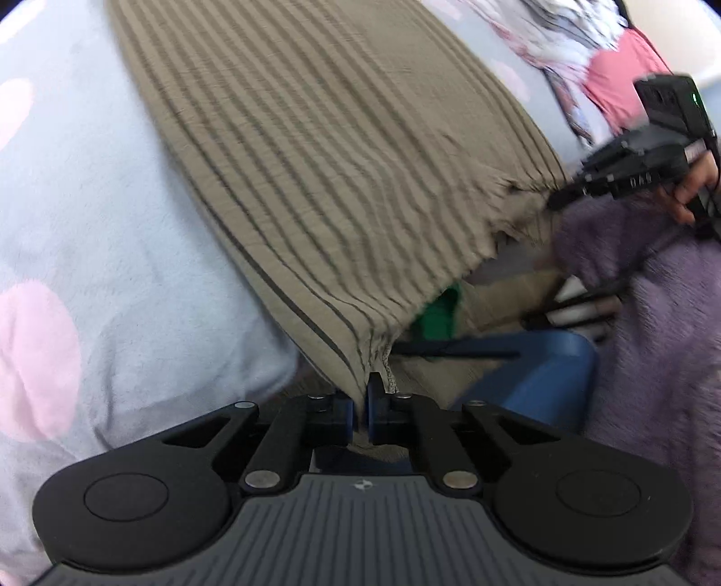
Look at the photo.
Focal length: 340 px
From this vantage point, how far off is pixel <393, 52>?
~21.5 centimeters
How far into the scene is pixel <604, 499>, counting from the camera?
~4.4 centimeters
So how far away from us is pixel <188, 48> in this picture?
~14.9 centimeters
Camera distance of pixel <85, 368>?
~10.8 centimeters
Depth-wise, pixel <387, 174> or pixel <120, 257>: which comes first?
pixel <120, 257>
